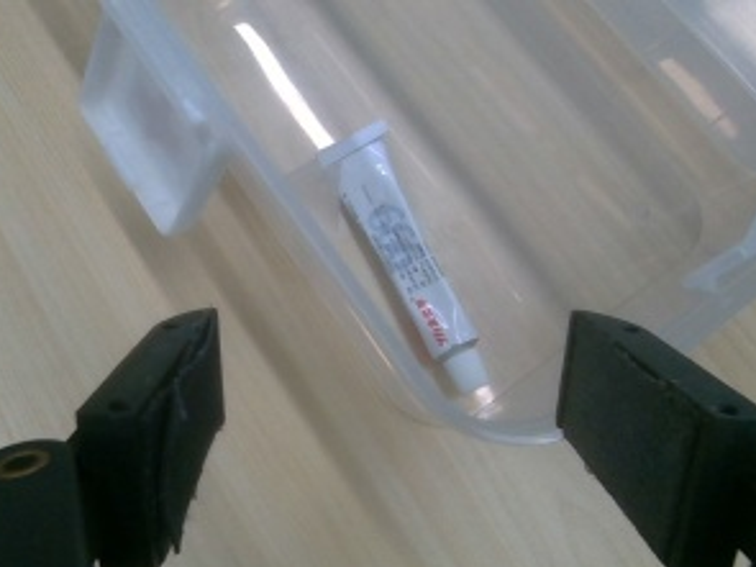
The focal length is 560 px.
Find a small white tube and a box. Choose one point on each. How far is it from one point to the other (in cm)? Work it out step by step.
Small white tube: at (354, 160), depth ≈ 25.1 cm
Box: at (629, 183), depth ≈ 26.5 cm
Gap in the image plane ≈ 13.1 cm
Depth gap = 26.5 − 25.1 = 1.4 cm
Distance = √(gap in the image plane² + depth gap²) = √(13.1² + 1.4²) = 13.2 cm
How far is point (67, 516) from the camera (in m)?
0.06
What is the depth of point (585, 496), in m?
0.23
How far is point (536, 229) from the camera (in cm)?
25.9
